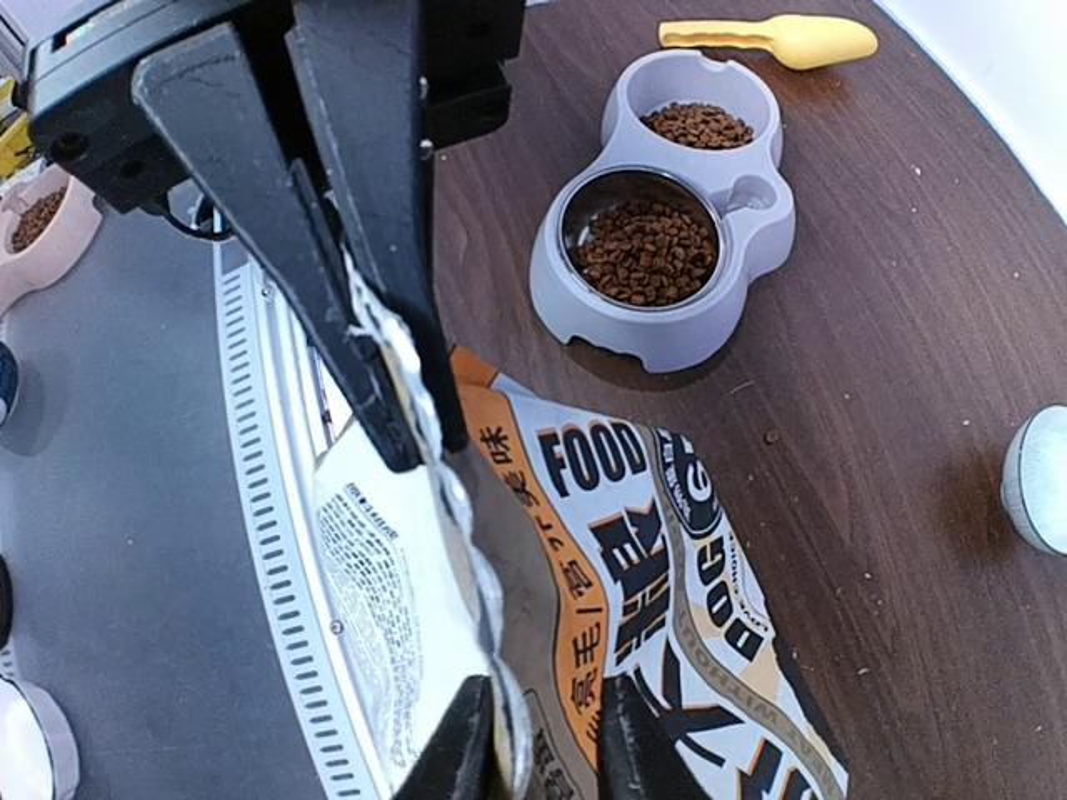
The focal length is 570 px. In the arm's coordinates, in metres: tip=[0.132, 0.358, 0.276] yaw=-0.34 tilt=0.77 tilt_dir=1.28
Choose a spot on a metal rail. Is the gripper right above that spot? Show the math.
Metal rail: at (252, 400)
Spot straight below the gripper: (570, 627)
Error right in the image ≈ -0.240 m
Error up in the image ≈ 0.158 m
Image right, in the arm's axes = (cos(yaw), sin(yaw)) = (cos(-0.34), sin(-0.34)) = (0.943, -0.333)
Image up, in the arm's axes = (-sin(yaw), cos(yaw)) = (0.333, 0.943)
Move = error right * image right + error up * image up = -0.240 * (0.943, -0.333) + 0.158 * (0.333, 0.943) = (-0.174, 0.229) m
Goal = tip + move = (0.132, 0.358) + (-0.174, 0.229) = (-0.042, 0.587) m
Length of the move = sqrt((-0.174)^2 + 0.229^2) = 0.288 m
Lined up (within 0.02 m)? 0.288 >= 0.02, so no
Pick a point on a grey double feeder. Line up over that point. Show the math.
Grey double feeder: at (576, 317)
Spot straight below the gripper: (570, 627)
Error right in the image ≈ 0.009 m
Error up in the image ≈ 0.196 m
Image right, in the arm's axes = (cos(yaw), sin(yaw)) = (cos(-0.34), sin(-0.34)) = (0.943, -0.333)
Image up, in the arm's axes = (-sin(yaw), cos(yaw)) = (0.333, 0.943)
Move = error right * image right + error up * image up = 0.009 * (0.943, -0.333) + 0.196 * (0.333, 0.943) = (0.074, 0.182) m
Goal = tip + move = (0.132, 0.358) + (0.074, 0.182) = (0.206, 0.540) m
Length of the move = sqrt(0.074^2 + 0.182^2) = 0.196 m
Already lined up (within 0.02 m)? 0.196 >= 0.02, so no
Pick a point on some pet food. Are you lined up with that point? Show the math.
Pet food: at (647, 252)
Spot straight below the gripper: (570, 627)
Error right in the image ≈ 0.059 m
Error up in the image ≈ 0.238 m
Image right, in the arm's axes = (cos(yaw), sin(yaw)) = (cos(-0.34), sin(-0.34)) = (0.943, -0.333)
Image up, in the arm's axes = (-sin(yaw), cos(yaw)) = (0.333, 0.943)
Move = error right * image right + error up * image up = 0.059 * (0.943, -0.333) + 0.238 * (0.333, 0.943) = (0.135, 0.205) m
Goal = tip + move = (0.132, 0.358) + (0.135, 0.205) = (0.267, 0.563) m
Length of the move = sqrt(0.135^2 + 0.205^2) = 0.245 m
Lined up (within 0.02 m)? 0.245 >= 0.02, so no
